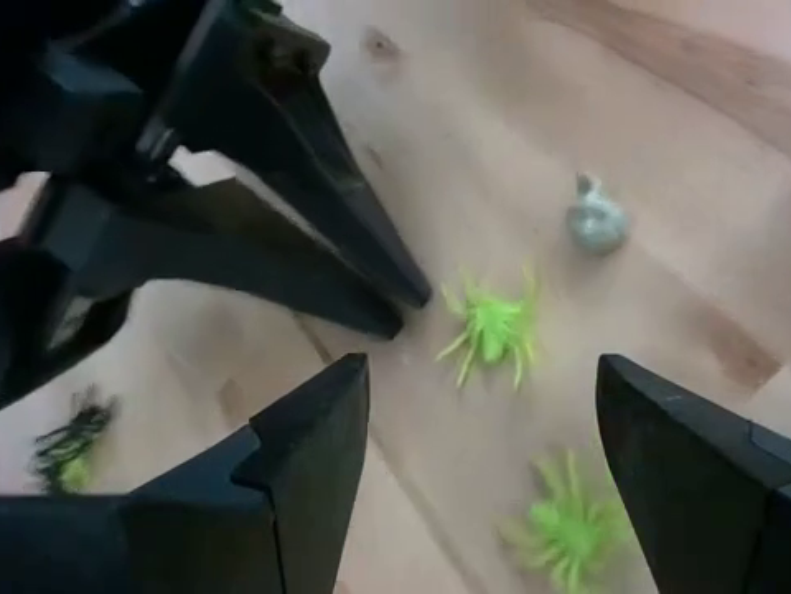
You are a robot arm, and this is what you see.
lateral gap from the jaws to the green spider located at (500, 319) - Right by 0.4 cm.
approach-axis distance from the fingertips to the green spider located at (500, 319) - 3.2 cm.
